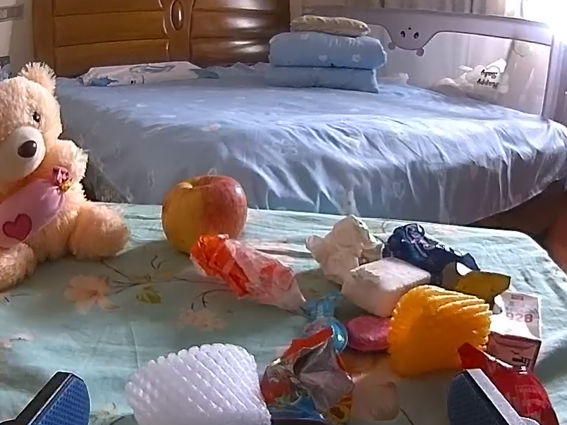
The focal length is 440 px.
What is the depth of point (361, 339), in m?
0.331
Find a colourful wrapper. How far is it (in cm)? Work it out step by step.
Pixel: (257, 277)
Edge pixels: (194, 245), (304, 301)
Span in pixels = √((304 - 194)² + (301 - 245)²) = 123 px
Physical span ≈ 11.7 cm
Depth = focal length · physical span / span in pixels = 440 · 11.7 / 123 = 41.9 cm
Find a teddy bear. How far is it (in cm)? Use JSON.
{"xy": [2, 143], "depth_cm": 34.4}
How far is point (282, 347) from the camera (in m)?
0.343
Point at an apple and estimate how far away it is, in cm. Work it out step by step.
Pixel: (209, 204)
Edge pixels: (162, 224), (245, 196)
Span in pixels = √((245 - 162)² + (224 - 196)²) = 88 px
Physical span ≈ 9.3 cm
Depth = focal length · physical span / span in pixels = 440 · 9.3 / 88 = 46.5 cm
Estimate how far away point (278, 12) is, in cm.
280.4
